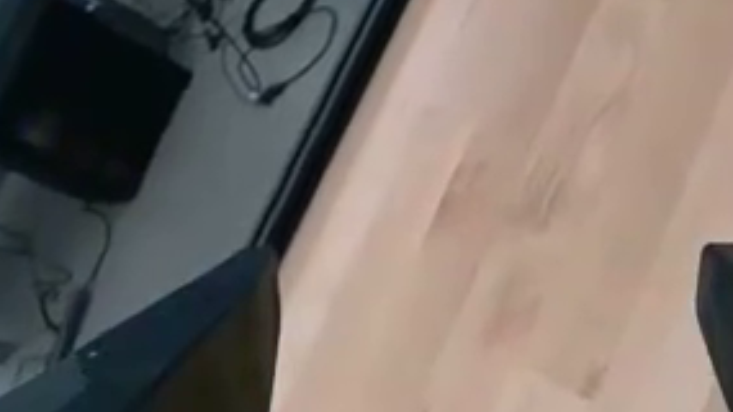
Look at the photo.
The spot at [459, 6] — depth?
a: 0.15 metres
b: 0.54 metres
c: 1.03 metres
d: 0.29 metres
b: 0.54 metres
Work out how far the spot at [163, 32] is from the camera's viewpoint.
a: 1.77 metres
b: 2.85 metres
b: 2.85 metres
Figure out whether the spot at [248, 166] or the spot at [140, 57] is nearer the camera.
a: the spot at [248, 166]
b: the spot at [140, 57]
a: the spot at [248, 166]
Tell which is farther away: the spot at [163, 68] or the spot at [628, 181].
a: the spot at [628, 181]
b: the spot at [163, 68]
b: the spot at [163, 68]
How far into the scene is the spot at [101, 145], counting from the camera?
a: 2.61 metres
b: 20.58 metres
c: 5.19 metres
d: 10.33 metres
a: 2.61 metres
Measure the straight-line distance from the spot at [140, 57] to the spot at [248, 166].
a: 0.19 metres
b: 0.43 metres
c: 0.64 metres
d: 0.28 metres
c: 0.64 metres
Say how far the spot at [163, 68] is from the spot at [163, 32].
a: 0.38 metres
b: 0.22 metres
c: 0.65 metres
d: 0.13 metres
b: 0.22 metres
